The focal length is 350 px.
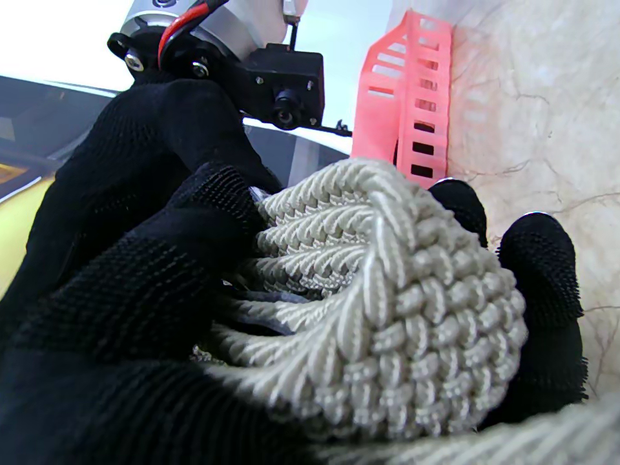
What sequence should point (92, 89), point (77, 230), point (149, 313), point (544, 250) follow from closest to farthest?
point (149, 313) < point (544, 250) < point (77, 230) < point (92, 89)

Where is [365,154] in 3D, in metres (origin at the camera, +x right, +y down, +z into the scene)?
(0.073, -0.102, 0.461)

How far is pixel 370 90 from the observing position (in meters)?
0.475

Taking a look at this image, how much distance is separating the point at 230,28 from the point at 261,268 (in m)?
0.161

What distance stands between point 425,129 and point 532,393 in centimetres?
31.1

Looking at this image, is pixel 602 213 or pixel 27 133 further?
pixel 27 133

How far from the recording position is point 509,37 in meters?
0.272

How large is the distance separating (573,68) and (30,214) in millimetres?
774

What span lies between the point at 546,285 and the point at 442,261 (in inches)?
1.68

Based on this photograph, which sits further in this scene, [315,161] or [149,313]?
[315,161]

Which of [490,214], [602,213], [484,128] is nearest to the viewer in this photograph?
[602,213]

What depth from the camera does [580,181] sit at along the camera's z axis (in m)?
0.181

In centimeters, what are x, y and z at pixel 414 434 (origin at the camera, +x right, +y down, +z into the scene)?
(1.7, 3.4, 5.6)

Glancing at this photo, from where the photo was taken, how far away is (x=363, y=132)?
1.532 ft

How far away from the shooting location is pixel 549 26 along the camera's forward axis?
227mm

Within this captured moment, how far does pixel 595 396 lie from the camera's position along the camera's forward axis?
5.96 inches

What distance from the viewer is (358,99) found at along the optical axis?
1.563ft

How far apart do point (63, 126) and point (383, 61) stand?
2.703 ft

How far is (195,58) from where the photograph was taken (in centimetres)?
19.3

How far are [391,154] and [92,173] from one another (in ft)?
1.209

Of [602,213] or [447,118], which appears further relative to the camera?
[447,118]

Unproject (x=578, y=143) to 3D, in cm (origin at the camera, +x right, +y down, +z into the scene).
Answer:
(15.0, -5.0, 18.6)

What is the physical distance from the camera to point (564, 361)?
0.273ft
